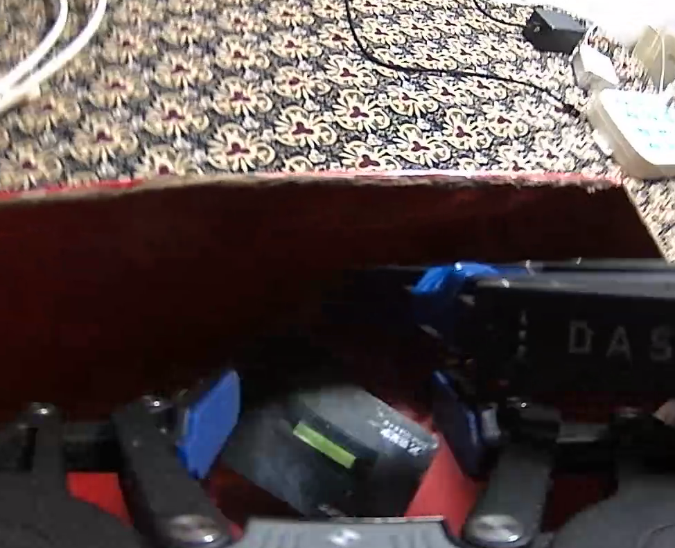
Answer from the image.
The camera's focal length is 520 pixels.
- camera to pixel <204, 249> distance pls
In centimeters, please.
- 15.4 centimeters
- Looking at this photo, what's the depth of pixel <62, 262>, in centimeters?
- 13.6 centimeters
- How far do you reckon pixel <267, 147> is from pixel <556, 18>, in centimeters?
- 39.2 centimeters
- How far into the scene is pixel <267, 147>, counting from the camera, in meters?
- 0.312 meters
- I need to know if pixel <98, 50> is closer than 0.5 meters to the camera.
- Yep
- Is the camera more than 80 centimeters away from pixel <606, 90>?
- Nope
